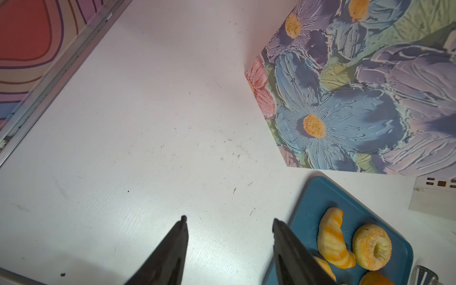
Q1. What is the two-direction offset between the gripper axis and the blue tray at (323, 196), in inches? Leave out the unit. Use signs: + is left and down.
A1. (-8.4, 7.1)

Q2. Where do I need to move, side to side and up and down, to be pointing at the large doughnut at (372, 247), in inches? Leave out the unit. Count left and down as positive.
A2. (-12.4, 10.5)

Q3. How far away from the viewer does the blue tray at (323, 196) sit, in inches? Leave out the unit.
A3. 14.2

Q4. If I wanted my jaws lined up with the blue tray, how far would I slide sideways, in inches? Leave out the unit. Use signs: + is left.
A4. -8.4

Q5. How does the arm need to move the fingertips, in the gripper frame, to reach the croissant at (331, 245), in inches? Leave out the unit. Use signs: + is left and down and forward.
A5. (-8.1, 9.1, 5.2)

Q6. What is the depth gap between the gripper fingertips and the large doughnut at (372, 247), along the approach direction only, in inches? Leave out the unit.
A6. 5.9

